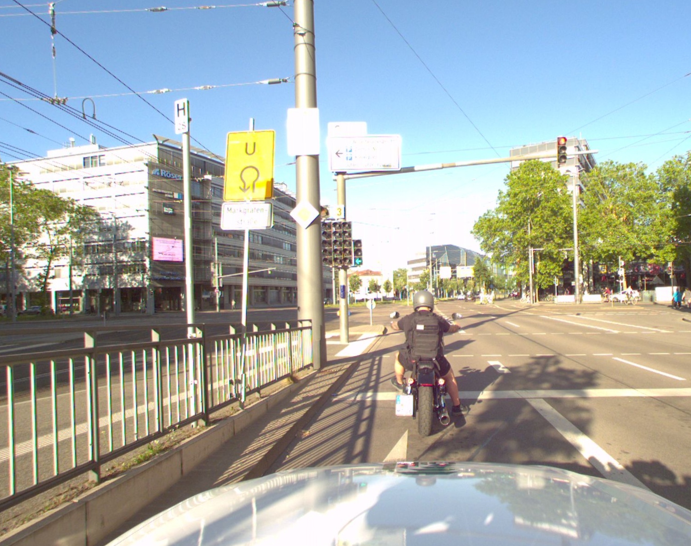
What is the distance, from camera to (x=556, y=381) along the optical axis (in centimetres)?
720

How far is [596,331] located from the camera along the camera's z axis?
1588cm

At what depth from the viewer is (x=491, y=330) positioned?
17.6m

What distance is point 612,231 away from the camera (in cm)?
5511

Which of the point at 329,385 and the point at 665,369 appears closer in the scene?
the point at 329,385

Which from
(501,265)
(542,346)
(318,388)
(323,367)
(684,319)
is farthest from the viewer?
(501,265)

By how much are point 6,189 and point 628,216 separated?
246 ft

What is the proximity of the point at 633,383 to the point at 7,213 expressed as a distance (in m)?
67.0

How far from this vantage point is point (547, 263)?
6025 cm

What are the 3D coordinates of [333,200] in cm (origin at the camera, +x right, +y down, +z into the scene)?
(-23, -222, 1437)

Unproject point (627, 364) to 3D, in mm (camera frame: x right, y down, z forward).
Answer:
(5875, 1884, 8448)

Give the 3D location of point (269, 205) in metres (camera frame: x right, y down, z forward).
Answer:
(-0.85, -0.79, 5.60)

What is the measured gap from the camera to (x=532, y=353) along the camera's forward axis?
10531mm

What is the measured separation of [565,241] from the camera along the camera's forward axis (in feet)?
198

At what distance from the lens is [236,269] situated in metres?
82.6

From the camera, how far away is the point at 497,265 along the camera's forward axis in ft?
215

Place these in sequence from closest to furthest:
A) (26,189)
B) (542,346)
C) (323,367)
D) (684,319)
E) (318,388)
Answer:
(318,388), (323,367), (542,346), (684,319), (26,189)

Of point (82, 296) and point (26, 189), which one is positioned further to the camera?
point (82, 296)

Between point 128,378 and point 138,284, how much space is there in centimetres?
7258

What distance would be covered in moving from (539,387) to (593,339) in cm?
845

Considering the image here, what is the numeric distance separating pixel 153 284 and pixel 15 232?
18077 millimetres

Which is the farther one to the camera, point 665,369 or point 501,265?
point 501,265

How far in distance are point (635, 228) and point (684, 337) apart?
169 feet
